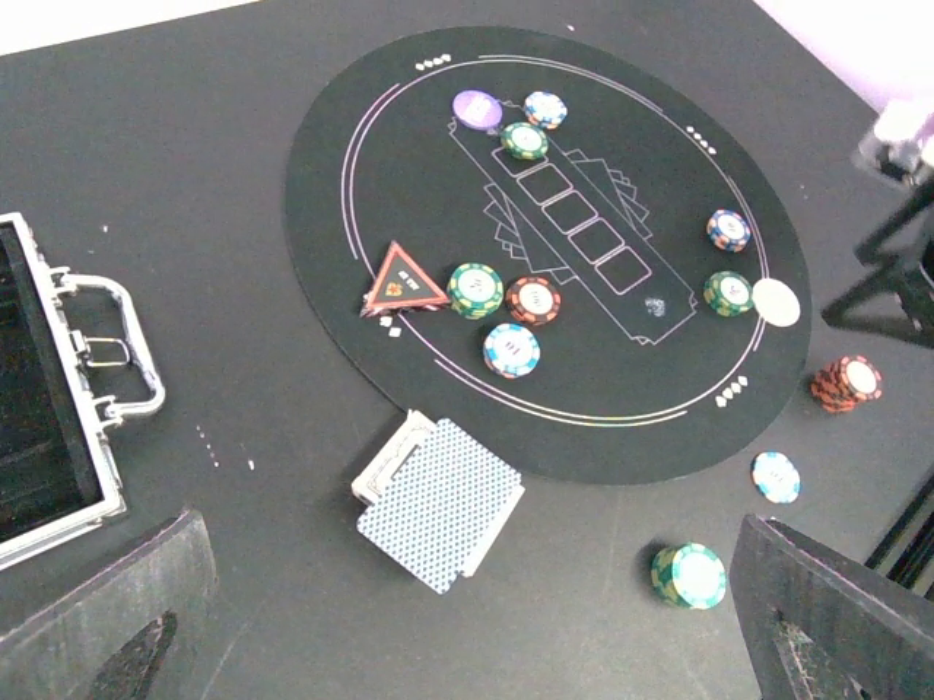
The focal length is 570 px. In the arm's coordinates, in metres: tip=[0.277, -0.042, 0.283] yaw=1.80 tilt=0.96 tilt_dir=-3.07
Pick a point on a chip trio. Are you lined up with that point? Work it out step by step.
Chip trio: at (536, 299)
Going straight down, the gripper lands at: (368, 626)
Offset right in the image ~ 0.107 m
Offset up in the image ~ 0.234 m
Image right, in the arm's axes = (cos(yaw), sin(yaw)) = (cos(1.80), sin(1.80)) = (-0.227, 0.974)
Image up, in the arm's axes = (-sin(yaw), cos(yaw)) = (-0.974, -0.227)
Move = offset right * image right + offset up * image up = 0.107 * (-0.227, 0.974) + 0.234 * (-0.974, -0.227) = (-0.252, 0.051) m
Goal = tip + move = (0.277, -0.042) + (-0.252, 0.051) = (0.025, 0.009) m
Length of the move = sqrt((-0.252)**2 + 0.051**2) = 0.257 m
Lined up (within 0.02 m)? 0.257 >= 0.02, so no
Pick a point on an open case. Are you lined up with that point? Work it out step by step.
Open case: at (59, 395)
Going straight down, the gripper lands at: (368, 626)
Offset right in the image ~ -0.186 m
Offset up in the image ~ 0.111 m
Image right, in the arm's axes = (cos(yaw), sin(yaw)) = (cos(1.80), sin(1.80)) = (-0.227, 0.974)
Image up, in the arm's axes = (-sin(yaw), cos(yaw)) = (-0.974, -0.227)
Move = offset right * image right + offset up * image up = -0.186 * (-0.227, 0.974) + 0.111 * (-0.974, -0.227) = (-0.066, -0.206) m
Goal = tip + move = (0.277, -0.042) + (-0.066, -0.206) = (0.211, -0.248) m
Length of the move = sqrt((-0.066)**2 + (-0.206)**2) = 0.216 m
Lined up (within 0.02 m)? 0.216 >= 0.02, so no
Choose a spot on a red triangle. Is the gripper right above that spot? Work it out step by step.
Red triangle: at (404, 282)
Going straight down, the gripper lands at: (368, 626)
Offset right in the image ~ 0.004 m
Offset up in the image ~ 0.233 m
Image right, in the arm's axes = (cos(yaw), sin(yaw)) = (cos(1.80), sin(1.80)) = (-0.227, 0.974)
Image up, in the arm's axes = (-sin(yaw), cos(yaw)) = (-0.974, -0.227)
Move = offset right * image right + offset up * image up = 0.004 * (-0.227, 0.974) + 0.233 * (-0.974, -0.227) = (-0.228, -0.049) m
Goal = tip + move = (0.277, -0.042) + (-0.228, -0.049) = (0.049, -0.091) m
Length of the move = sqrt((-0.228)**2 + (-0.049)**2) = 0.233 m
Lined up (within 0.02 m)? 0.233 >= 0.02, so no
